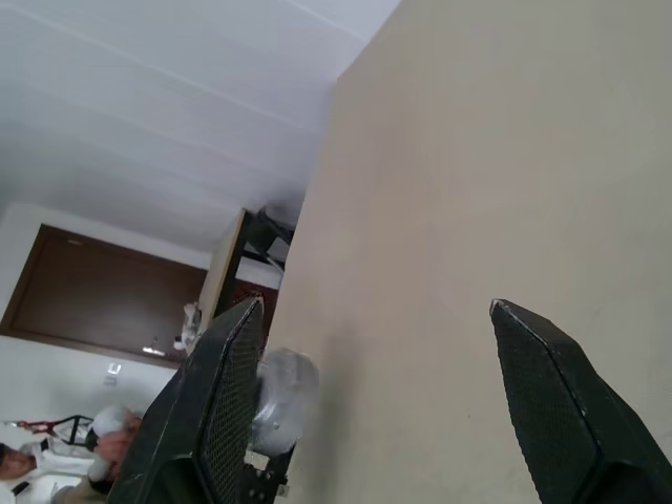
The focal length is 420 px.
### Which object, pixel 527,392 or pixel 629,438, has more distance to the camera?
Pixel 527,392.

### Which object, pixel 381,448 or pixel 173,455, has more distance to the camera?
Pixel 381,448.

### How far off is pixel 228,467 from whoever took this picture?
~0.073 metres.

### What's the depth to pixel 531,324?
~0.088 metres.

